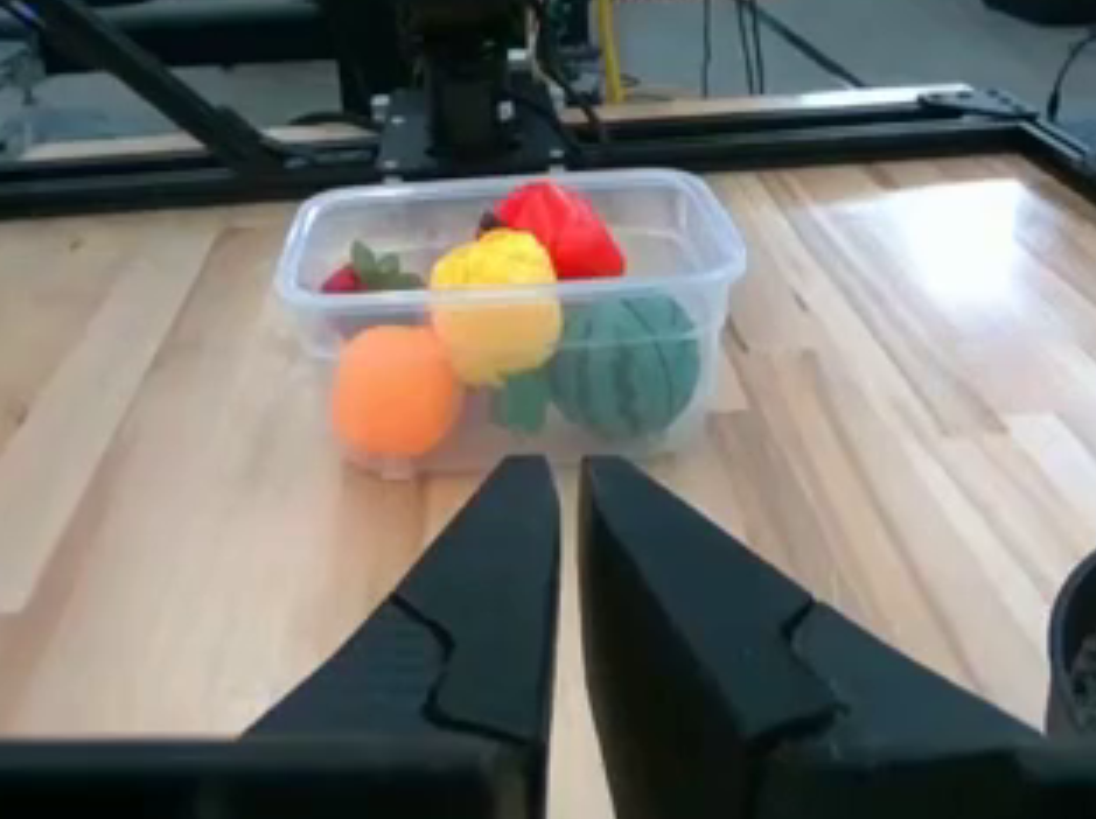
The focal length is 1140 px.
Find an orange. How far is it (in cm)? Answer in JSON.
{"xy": [397, 397], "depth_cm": 42.0}
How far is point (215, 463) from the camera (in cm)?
46.7
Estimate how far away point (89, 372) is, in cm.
54.8
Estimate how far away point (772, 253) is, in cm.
62.7
